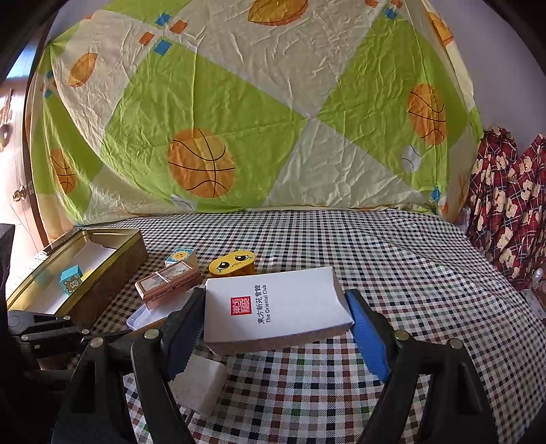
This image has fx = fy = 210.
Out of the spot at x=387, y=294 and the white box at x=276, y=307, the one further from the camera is the spot at x=387, y=294.
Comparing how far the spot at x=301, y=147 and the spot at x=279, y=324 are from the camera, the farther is the spot at x=301, y=147.
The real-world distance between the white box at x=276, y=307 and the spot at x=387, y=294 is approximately 19.0 centimeters.
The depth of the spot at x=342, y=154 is 40.5 centimeters.
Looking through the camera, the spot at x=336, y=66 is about 32.0 centimeters away.
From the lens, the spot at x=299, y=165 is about 41.7 centimeters away.
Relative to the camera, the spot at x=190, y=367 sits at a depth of 13.2 centimeters.
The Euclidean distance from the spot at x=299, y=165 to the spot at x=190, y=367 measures 39.7 centimeters.
